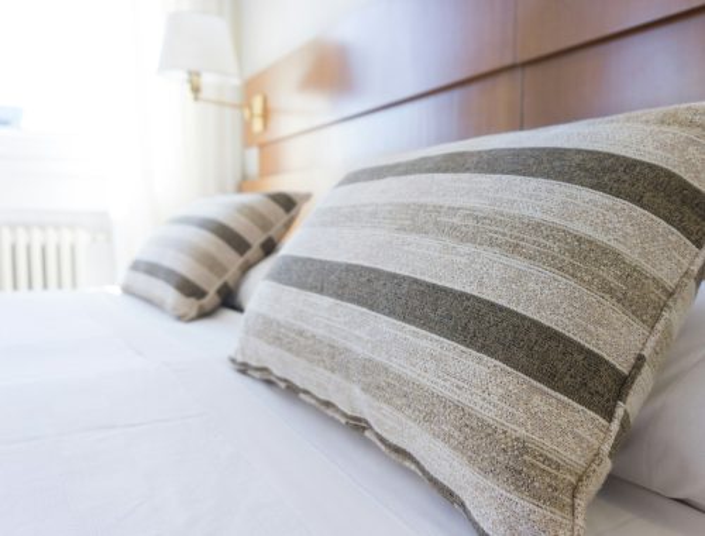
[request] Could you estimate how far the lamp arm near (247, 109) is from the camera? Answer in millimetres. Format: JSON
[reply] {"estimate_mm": 2428}
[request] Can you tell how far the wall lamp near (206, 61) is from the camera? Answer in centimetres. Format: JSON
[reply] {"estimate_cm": 215.7}
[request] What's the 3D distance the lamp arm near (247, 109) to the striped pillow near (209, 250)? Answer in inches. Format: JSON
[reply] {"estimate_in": 36.0}
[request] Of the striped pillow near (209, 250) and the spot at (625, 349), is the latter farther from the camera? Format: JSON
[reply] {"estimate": false}
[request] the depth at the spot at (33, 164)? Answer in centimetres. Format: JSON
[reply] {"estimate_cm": 238.0}
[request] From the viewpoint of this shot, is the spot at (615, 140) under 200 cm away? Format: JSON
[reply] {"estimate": true}
